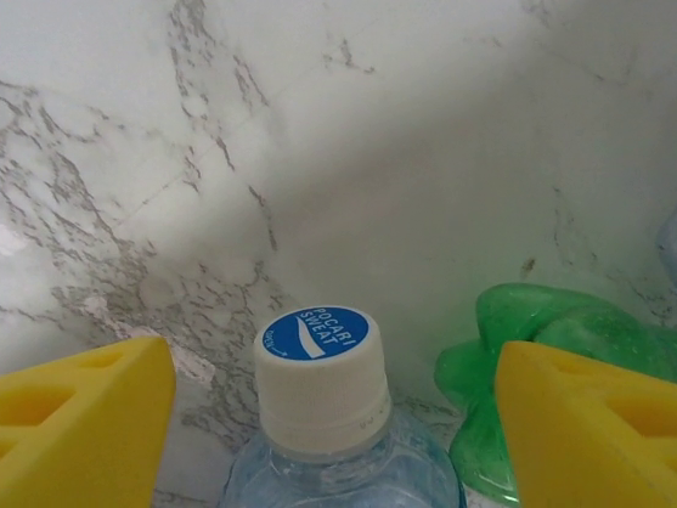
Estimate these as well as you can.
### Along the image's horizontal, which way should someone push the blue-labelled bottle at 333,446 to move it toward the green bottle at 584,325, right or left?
Right.

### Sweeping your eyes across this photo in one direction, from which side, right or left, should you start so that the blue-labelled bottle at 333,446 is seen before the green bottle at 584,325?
Left.

